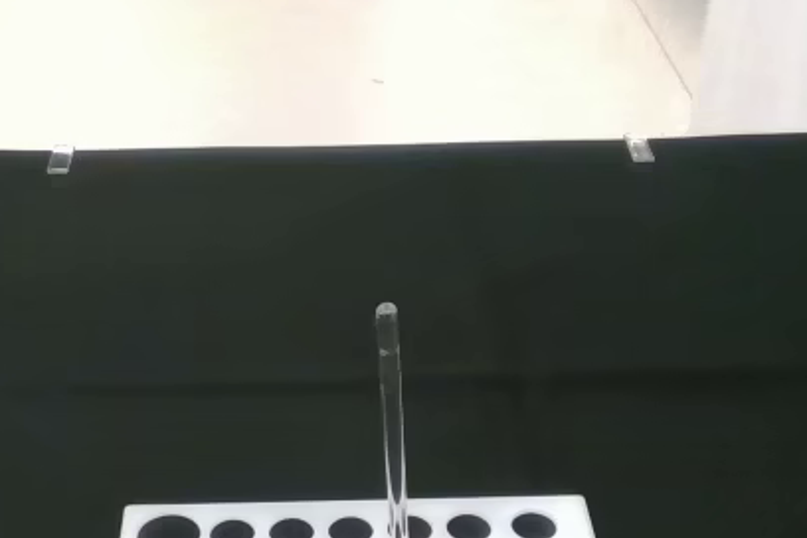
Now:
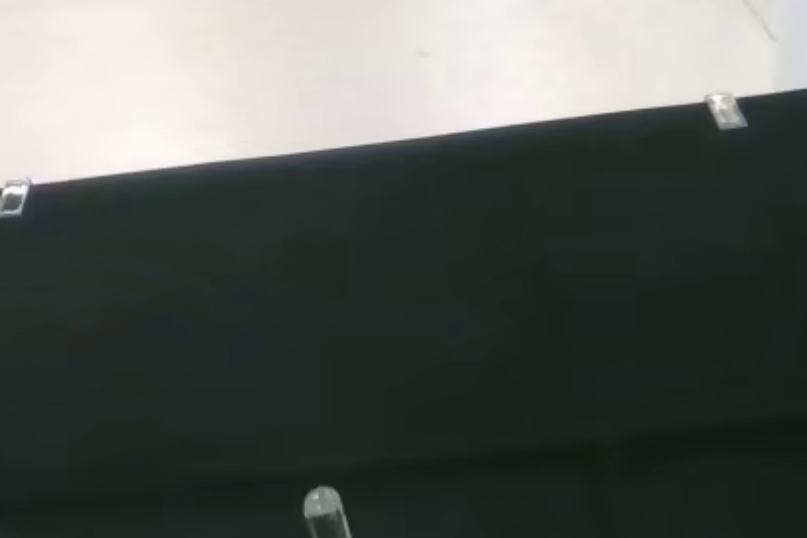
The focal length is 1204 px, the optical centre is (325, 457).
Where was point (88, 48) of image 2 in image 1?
[64, 40]
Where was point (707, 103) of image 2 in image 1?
[624, 140]
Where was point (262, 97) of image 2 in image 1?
[227, 103]
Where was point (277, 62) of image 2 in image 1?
[243, 72]
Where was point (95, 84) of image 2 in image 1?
[70, 74]
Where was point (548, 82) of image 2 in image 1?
[490, 117]
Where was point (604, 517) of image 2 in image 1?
[524, 425]
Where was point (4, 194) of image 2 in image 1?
[53, 155]
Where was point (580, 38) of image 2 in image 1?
[521, 80]
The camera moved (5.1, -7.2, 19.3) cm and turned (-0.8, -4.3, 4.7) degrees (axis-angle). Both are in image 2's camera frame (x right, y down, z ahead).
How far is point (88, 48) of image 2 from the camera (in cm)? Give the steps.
In image 1: (64, 40)
Lens distortion: small
With the camera's turn undone = (64, 40) rotated by (0.8, 4.3, -4.7) degrees = (123, 46)
Disparity in x = 123 - 88 = 35 px
Pixels from centre = 123 - 325 = -202 px
Depth = (focal length × move right - pixels from centre × move ahead) / disparity = (1204 × 5.1 - (-202) × 19.3) / 35 = (6140.4 - (-3898.6)) / 35 = 10039 / 35 = 286.8 cm
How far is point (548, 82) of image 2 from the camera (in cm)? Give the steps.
In image 1: (490, 117)
Lens distortion: small
With the camera's turn undone = (490, 117) rotated by (0.8, 4.3, -4.7) degrees = (554, 78)
Disparity in x = 554 - 548 = 6 px, too small to triangulate
Depth ≈ 248.2 cm
